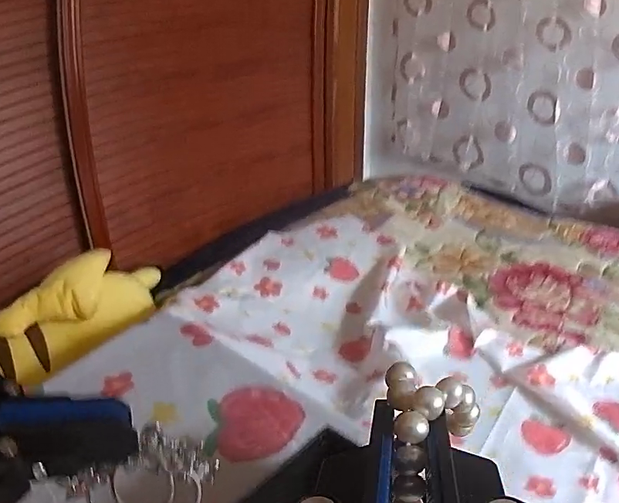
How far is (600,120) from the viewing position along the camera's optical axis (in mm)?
1584

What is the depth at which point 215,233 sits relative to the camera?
117.4 cm

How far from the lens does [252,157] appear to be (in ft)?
3.926

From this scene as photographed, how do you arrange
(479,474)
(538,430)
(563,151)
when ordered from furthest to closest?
(563,151) → (538,430) → (479,474)

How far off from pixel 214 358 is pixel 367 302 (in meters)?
0.533

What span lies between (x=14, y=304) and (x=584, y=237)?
1288 millimetres

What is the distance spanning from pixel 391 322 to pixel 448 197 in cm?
63.5

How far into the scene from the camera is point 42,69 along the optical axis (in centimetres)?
74.9

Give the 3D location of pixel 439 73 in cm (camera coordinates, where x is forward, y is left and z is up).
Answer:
(198.8, -55.2, 81.7)

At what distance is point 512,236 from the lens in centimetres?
117.2

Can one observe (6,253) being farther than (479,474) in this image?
Yes

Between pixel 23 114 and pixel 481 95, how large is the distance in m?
1.759

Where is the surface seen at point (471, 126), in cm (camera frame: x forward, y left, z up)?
(198.6, -69.8, 57.1)

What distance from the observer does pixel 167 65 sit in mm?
927

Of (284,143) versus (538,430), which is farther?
(284,143)

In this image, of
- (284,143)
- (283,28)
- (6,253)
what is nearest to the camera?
(6,253)

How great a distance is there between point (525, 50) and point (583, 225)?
3.024 ft

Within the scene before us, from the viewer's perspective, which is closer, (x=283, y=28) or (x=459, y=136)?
(x=283, y=28)

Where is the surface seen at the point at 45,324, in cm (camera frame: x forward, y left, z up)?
(62.6, 40.0, -9.5)

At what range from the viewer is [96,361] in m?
0.431

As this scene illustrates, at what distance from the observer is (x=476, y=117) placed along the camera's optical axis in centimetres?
195.3

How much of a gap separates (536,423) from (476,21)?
68.52 inches

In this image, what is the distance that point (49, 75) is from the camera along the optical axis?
30.12 inches
